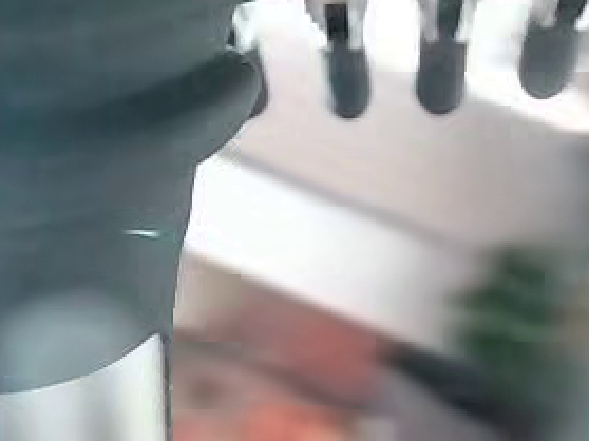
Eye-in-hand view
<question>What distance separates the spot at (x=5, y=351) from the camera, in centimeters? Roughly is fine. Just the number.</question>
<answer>7</answer>
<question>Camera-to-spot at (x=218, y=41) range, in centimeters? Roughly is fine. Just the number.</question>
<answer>6</answer>
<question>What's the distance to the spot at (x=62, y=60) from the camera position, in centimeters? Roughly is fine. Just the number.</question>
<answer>6</answer>
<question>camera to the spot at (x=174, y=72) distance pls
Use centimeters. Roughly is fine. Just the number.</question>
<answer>6</answer>
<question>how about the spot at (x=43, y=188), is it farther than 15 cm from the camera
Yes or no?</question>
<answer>no</answer>
